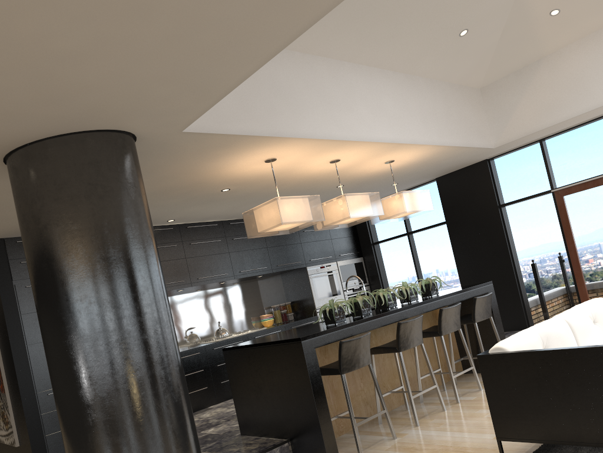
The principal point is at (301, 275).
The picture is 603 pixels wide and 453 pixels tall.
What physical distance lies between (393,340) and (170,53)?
396cm

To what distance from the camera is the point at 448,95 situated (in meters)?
6.34

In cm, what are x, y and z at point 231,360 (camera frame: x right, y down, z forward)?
(-66, 80, 491)

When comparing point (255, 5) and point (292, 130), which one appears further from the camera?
point (292, 130)

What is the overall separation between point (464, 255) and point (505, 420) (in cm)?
493

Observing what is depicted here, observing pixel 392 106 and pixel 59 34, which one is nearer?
pixel 59 34

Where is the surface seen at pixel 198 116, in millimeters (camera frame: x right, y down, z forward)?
(-707, -1092, 3555)

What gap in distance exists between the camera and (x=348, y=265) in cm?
919

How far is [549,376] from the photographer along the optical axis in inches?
122

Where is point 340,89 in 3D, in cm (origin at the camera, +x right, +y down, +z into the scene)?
(37, -180, 502)

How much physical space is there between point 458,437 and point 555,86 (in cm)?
447

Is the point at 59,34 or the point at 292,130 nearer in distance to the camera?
the point at 59,34

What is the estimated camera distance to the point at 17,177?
3.43m

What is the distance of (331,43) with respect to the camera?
481 centimetres

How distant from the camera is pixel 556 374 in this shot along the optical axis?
10.1 feet

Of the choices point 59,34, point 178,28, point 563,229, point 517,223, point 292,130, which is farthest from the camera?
point 517,223

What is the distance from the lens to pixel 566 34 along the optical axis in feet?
19.3

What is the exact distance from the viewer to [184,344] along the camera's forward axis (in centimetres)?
762

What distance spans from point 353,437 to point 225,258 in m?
3.58

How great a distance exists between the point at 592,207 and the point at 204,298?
5.50 m

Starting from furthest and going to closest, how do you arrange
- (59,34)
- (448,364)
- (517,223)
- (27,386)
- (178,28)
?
(517,223), (27,386), (448,364), (178,28), (59,34)

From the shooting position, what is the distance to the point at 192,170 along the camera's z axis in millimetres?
4780

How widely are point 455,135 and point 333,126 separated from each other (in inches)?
84.1
